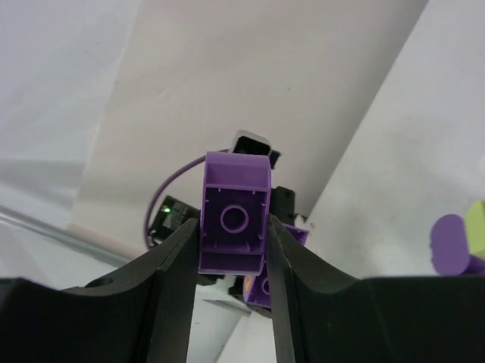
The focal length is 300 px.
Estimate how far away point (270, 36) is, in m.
0.673
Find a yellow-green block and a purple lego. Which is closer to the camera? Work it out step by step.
Yellow-green block: at (474, 232), depth ≈ 24.9 cm
Purple lego: at (236, 178), depth ≈ 14.0 cm
Depths: 14.0 < 24.9
Answer: purple lego
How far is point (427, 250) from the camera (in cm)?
32.8
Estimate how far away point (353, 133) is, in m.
0.739
